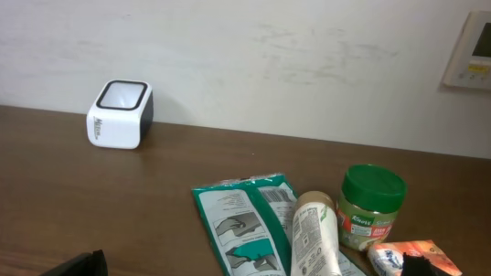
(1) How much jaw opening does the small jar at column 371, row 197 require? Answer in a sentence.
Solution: The small jar at column 371, row 197 measures 2.5 in across.
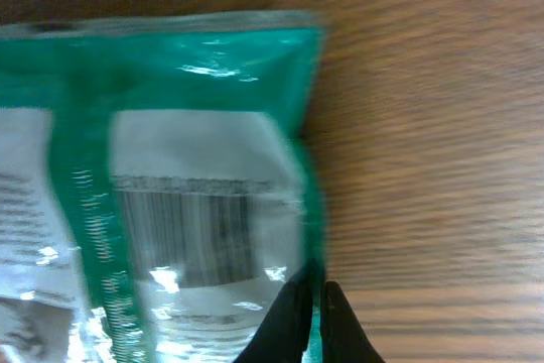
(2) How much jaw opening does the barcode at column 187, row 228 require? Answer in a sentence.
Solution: The barcode at column 187, row 228 measures 1.4 in across.
